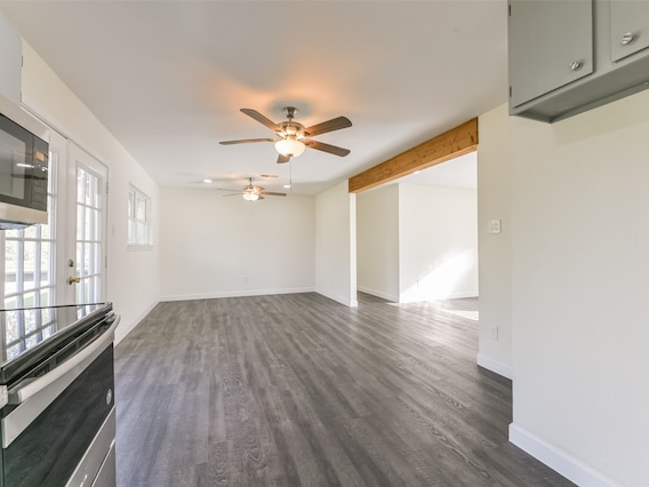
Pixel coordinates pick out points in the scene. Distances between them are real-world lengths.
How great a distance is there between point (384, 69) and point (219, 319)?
4.39 meters

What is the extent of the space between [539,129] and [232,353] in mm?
3398

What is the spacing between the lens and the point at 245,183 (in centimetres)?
618

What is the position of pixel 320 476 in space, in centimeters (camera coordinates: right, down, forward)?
(-2, 123, 164)

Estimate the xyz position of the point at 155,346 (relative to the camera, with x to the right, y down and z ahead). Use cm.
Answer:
(-201, 123, 372)

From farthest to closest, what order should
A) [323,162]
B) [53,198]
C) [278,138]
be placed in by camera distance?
[323,162], [278,138], [53,198]

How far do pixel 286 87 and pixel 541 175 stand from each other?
1844mm

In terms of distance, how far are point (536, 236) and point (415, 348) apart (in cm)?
226

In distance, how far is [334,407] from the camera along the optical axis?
233cm

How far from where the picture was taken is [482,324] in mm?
3098

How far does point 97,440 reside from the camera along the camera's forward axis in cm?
113

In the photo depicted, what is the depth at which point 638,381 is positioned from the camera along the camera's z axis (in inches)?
53.9

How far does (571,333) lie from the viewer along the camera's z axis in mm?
1620

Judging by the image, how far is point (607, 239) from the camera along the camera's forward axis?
1479mm

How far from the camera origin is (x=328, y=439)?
1.95 m

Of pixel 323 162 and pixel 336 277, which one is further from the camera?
pixel 336 277

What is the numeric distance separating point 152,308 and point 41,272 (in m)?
4.08

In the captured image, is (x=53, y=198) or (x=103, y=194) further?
(x=103, y=194)

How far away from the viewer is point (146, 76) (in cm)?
224

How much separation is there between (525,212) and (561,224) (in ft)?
0.71

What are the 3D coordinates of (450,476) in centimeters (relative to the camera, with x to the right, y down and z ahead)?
(66, 122, 164)

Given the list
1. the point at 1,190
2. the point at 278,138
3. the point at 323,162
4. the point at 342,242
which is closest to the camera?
the point at 1,190

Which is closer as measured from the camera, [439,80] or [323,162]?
[439,80]
